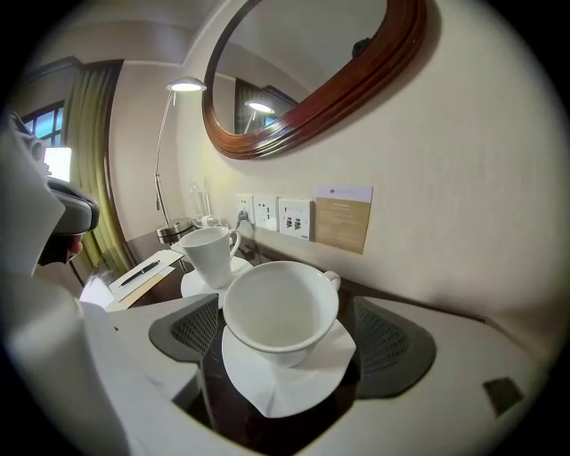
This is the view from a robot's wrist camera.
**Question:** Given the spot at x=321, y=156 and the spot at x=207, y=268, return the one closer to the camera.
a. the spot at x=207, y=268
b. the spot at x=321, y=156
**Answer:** a

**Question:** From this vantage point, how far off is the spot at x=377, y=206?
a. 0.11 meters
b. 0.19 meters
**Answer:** b

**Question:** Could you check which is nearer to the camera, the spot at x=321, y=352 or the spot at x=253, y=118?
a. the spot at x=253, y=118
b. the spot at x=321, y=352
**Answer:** b

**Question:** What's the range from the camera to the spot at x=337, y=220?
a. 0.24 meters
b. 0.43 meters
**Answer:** a

